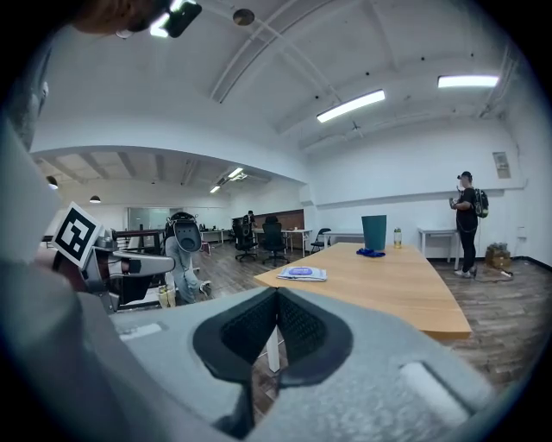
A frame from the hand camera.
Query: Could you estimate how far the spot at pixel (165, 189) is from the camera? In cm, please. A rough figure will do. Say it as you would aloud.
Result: four hundred seventy-nine centimetres
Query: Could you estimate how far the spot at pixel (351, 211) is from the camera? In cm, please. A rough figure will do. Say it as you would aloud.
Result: three hundred thirteen centimetres
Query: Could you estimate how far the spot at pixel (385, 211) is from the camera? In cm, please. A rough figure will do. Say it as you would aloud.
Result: two hundred fifty-one centimetres
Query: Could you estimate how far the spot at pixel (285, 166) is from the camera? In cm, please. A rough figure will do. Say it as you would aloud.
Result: three hundred eight centimetres
